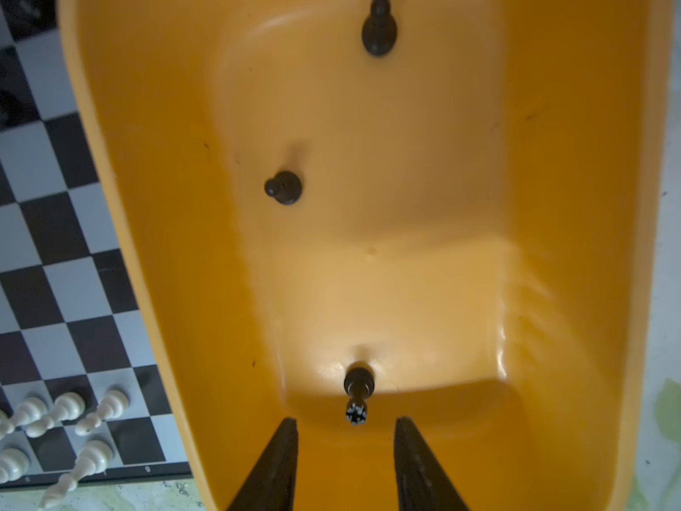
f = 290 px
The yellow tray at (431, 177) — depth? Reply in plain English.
It's 14.2 cm away.
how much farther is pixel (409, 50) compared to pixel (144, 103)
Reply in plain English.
That's about 2.3 cm.
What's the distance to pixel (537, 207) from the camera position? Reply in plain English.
Close to 12.1 cm.
